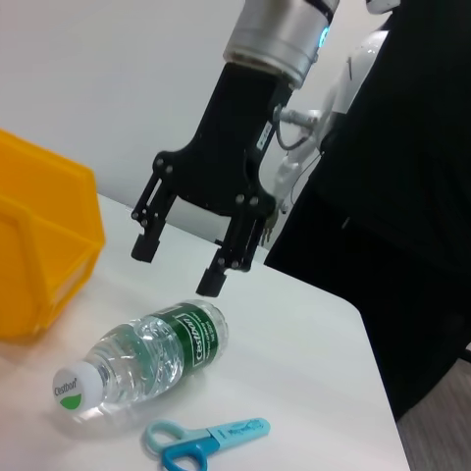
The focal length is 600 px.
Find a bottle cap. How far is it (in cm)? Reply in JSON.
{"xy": [78, 383], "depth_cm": 39.0}
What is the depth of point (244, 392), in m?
0.532
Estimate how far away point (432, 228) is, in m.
0.921
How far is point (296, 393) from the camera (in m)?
0.566
